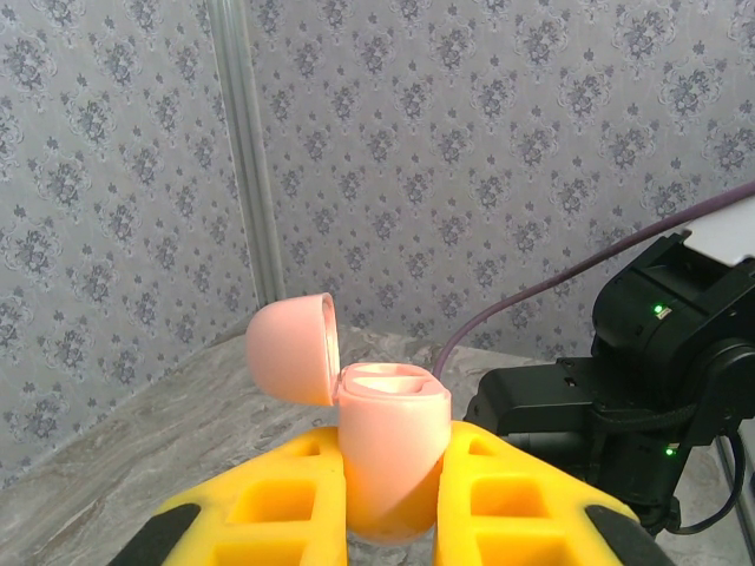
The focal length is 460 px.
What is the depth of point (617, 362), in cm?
27.2
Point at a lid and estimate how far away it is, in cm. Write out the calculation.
Location: (291, 335)
Endpoints: (288, 300), (296, 402)
Apparent size = sqrt((296 - 288)^2 + (402 - 300)^2) = 102 px
Physical size: about 1.9 cm
Distance from the camera = focal length * physical size / apparent size = 460 * 1.9 / 102 = 8.6 cm
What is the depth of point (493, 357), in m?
0.687
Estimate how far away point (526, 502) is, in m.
0.069
